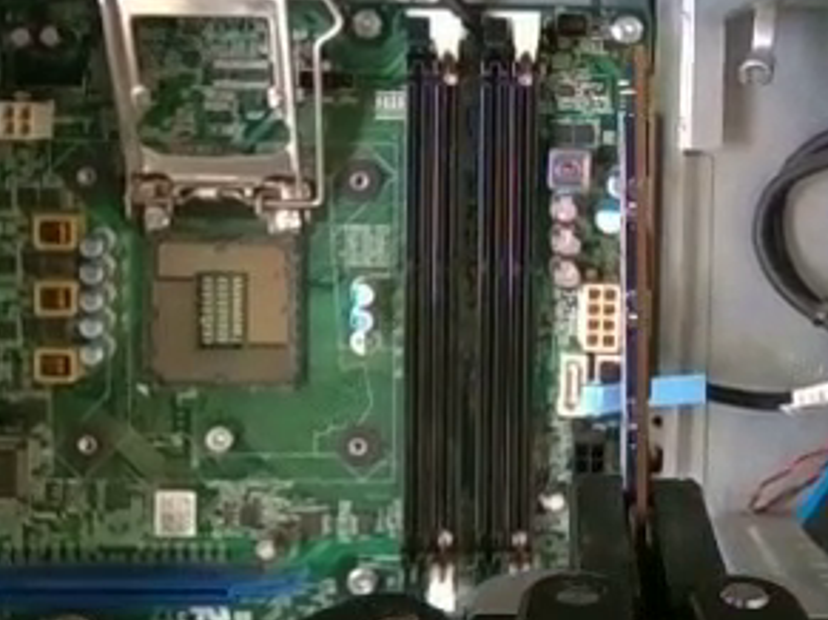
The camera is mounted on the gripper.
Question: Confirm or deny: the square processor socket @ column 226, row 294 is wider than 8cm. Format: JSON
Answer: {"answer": false}

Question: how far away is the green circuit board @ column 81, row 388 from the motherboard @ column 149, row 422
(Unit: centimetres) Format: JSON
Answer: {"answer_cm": 2.1}

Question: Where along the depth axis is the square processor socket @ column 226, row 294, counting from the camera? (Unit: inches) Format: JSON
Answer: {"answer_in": 12.3}

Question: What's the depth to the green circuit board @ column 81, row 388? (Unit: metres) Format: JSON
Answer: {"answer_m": 0.313}

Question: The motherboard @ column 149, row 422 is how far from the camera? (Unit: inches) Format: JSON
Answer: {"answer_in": 12.4}

